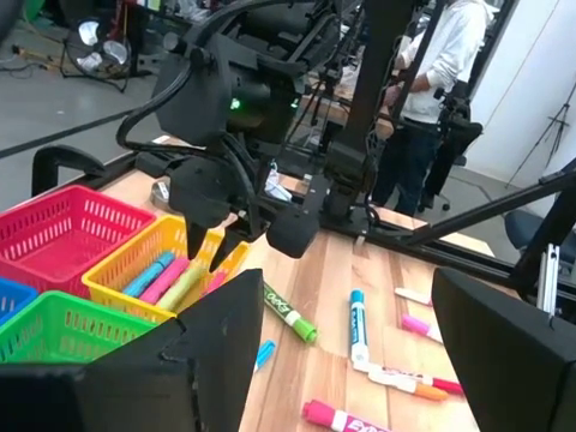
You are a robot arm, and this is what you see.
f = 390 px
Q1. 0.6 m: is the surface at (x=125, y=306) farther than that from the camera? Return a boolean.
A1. False

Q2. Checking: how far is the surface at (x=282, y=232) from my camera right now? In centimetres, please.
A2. 35.5 cm.

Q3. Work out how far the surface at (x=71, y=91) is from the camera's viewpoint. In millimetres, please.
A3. 3664 mm.

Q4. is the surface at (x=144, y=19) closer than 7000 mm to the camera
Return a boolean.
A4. True

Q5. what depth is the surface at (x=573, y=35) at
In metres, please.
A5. 3.484 m.

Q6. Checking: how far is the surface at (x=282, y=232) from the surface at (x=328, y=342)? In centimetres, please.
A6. 16.5 cm.

